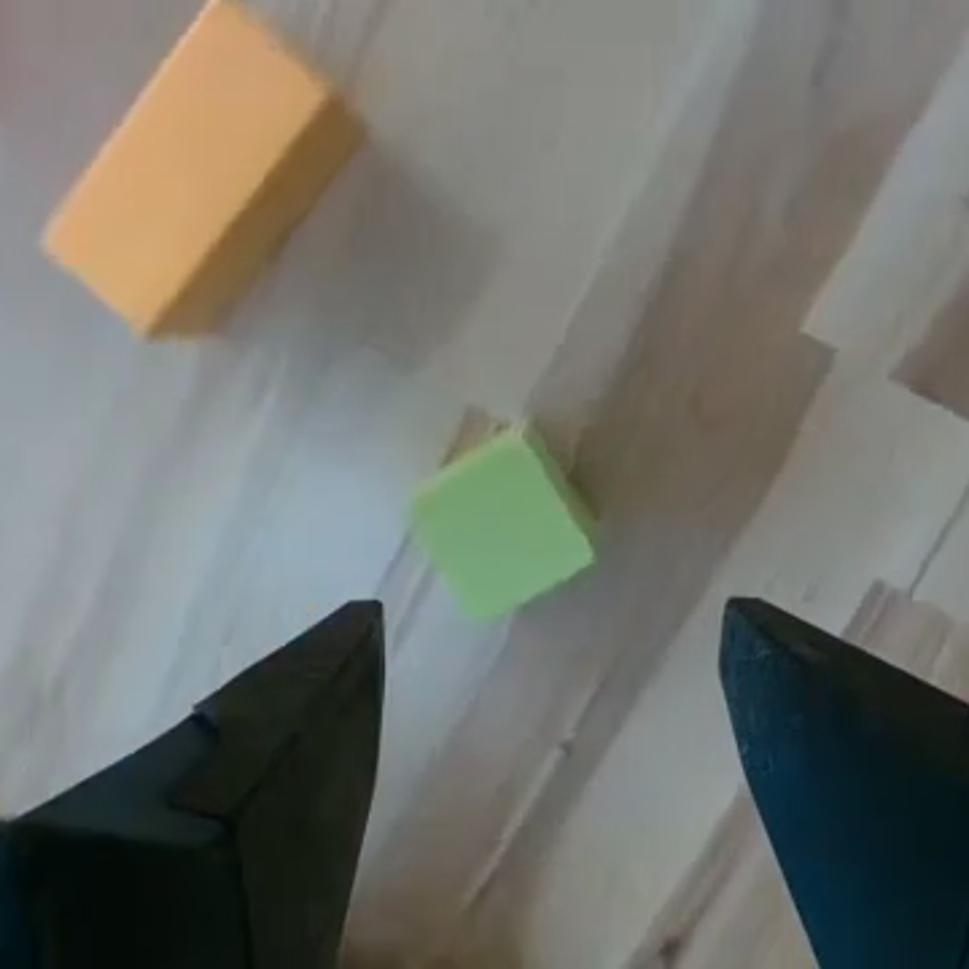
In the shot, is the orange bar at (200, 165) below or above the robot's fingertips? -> above
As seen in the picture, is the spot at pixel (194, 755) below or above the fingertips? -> below
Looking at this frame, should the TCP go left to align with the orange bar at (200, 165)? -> yes
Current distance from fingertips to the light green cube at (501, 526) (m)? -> 0.063 m
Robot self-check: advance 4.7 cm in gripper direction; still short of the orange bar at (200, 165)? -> yes
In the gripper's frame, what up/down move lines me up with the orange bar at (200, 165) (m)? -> 0.057 m up
